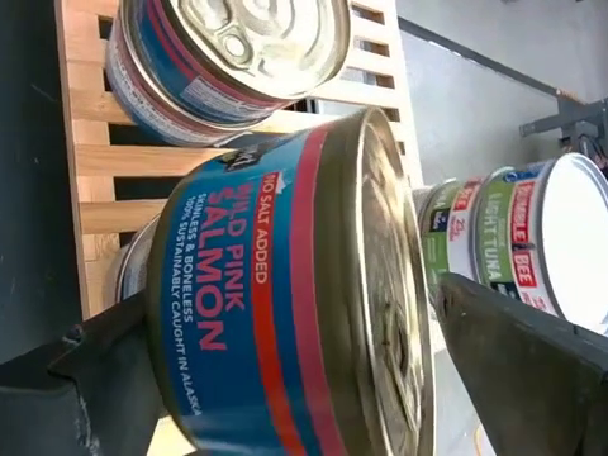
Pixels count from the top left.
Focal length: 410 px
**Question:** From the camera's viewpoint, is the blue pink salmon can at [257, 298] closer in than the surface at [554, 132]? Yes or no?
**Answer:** yes

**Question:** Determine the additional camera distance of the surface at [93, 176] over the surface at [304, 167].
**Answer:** 10.7 cm

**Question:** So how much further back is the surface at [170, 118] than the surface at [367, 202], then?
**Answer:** 9.0 cm

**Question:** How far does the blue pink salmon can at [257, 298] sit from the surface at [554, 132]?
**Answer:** 354.6 cm

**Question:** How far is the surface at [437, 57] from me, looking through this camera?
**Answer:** 226.2 cm

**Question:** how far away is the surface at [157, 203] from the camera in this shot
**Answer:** 20.0 cm

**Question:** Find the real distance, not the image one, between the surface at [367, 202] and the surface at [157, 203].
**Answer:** 14.2 cm

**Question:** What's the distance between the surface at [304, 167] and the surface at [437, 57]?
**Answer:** 247.4 cm

